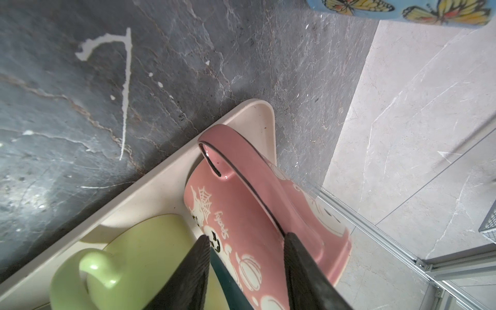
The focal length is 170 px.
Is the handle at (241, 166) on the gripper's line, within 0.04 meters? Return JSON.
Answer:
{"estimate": true}
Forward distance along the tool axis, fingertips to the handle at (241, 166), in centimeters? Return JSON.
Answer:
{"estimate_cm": 3.1}
